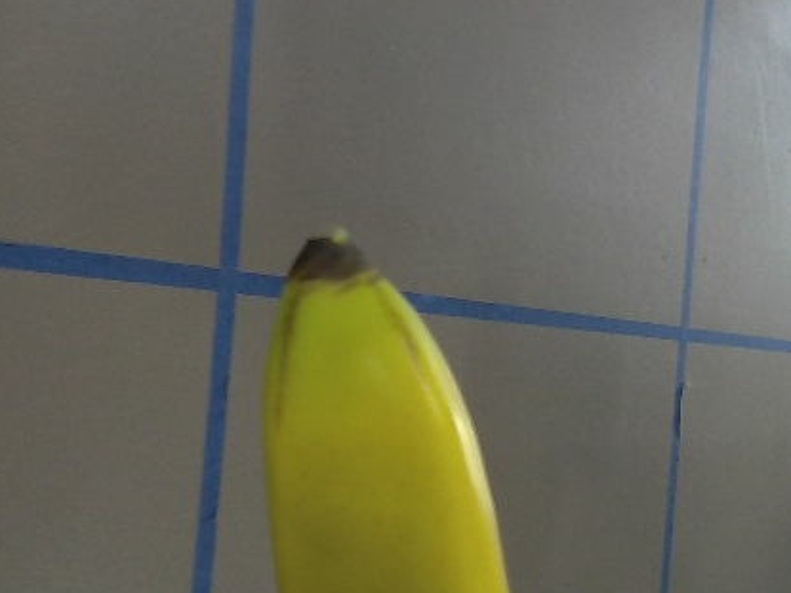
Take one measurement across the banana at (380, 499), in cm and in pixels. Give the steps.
Real size ≈ 3.4 cm
Opposite edges: (271, 518), (487, 482)
Apparent size = √((487 - 271)² + (518 - 482)²) = 219 px
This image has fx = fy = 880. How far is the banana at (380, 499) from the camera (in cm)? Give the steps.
Depth = focal length · real size / apparent size = 880 · 3.4 / 219 = 13.7 cm
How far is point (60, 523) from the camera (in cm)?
34.3
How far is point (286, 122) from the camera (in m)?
0.405
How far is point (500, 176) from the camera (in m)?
0.503
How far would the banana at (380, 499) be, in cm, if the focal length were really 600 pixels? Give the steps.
Depth = focal length · real size / apparent size = 600 · 3.4 / 219 = 9.3 cm
